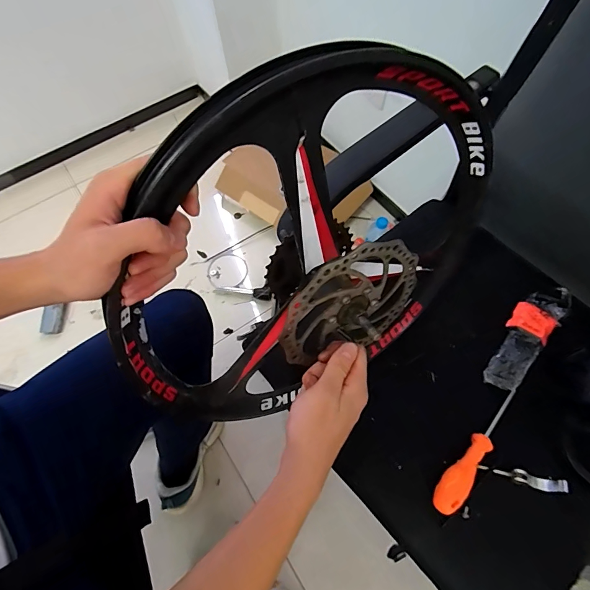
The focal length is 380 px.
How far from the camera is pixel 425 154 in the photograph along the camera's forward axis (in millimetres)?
1072

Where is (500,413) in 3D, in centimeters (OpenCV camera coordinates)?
(26.9, 15.5, 51.0)

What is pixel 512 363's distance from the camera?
534mm

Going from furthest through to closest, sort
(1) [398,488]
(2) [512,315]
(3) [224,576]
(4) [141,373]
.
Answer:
(2) [512,315], (1) [398,488], (4) [141,373], (3) [224,576]

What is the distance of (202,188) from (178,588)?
1.16m

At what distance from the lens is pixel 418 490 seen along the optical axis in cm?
47.6

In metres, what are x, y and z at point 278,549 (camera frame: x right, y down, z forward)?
(-0.012, 0.193, 0.295)

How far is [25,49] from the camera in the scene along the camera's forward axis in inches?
44.94

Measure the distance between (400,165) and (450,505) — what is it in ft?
2.99

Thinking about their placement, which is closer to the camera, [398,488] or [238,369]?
[238,369]

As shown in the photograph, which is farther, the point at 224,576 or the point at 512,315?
the point at 512,315

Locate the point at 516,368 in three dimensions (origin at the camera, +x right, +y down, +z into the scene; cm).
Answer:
(30.3, 10.0, 53.2)

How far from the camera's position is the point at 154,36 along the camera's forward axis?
1.31m

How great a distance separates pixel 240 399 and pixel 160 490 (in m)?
0.47

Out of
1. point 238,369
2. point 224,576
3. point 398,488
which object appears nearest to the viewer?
point 224,576

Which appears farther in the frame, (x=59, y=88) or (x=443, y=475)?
(x=59, y=88)

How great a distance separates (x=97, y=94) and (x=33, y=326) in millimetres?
885

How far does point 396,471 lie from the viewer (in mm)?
483

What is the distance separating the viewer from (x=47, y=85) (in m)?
1.25

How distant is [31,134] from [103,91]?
295mm

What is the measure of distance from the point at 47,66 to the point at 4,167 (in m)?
0.37

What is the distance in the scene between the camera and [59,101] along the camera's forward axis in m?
1.31

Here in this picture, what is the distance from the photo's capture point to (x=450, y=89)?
308 mm
